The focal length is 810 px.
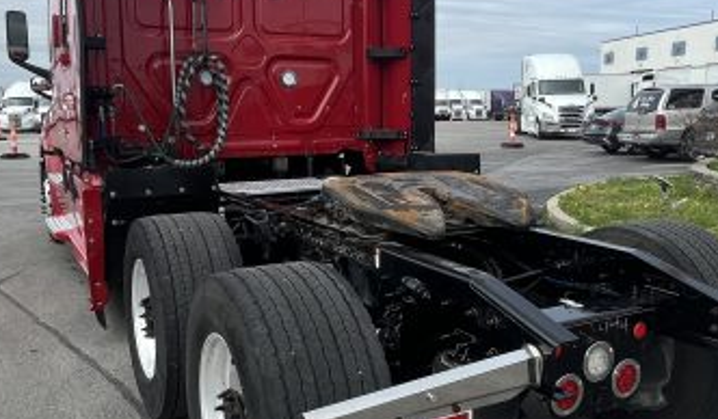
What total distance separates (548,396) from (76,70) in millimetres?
3565

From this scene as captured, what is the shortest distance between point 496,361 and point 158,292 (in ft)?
6.92

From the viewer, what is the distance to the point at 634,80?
3518 cm

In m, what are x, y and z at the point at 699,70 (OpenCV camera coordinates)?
(15.07, -6.18, 35.27)

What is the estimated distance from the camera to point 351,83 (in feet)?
19.1

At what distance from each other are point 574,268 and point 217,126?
2.80 meters

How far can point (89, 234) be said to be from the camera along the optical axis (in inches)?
187

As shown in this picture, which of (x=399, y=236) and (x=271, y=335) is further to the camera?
(x=399, y=236)

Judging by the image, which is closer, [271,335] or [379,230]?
[271,335]

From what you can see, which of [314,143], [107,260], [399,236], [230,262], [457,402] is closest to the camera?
[457,402]

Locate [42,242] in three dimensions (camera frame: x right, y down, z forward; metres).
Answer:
(-3.52, 0.37, 9.10)

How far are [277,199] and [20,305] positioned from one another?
8.93 ft

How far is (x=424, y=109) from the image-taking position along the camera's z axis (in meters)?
5.84

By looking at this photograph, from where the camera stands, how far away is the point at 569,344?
2392 mm

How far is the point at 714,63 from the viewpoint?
122 feet

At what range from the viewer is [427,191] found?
3668 mm

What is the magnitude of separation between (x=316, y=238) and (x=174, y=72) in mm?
1951

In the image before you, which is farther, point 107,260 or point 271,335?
point 107,260

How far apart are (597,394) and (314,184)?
2639mm

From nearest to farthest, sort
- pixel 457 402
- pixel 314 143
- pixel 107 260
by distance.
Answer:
1. pixel 457 402
2. pixel 107 260
3. pixel 314 143

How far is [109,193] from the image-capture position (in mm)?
4653

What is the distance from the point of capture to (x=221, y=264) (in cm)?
401

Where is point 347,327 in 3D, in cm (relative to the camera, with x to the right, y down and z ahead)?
(-4, 38, 260)
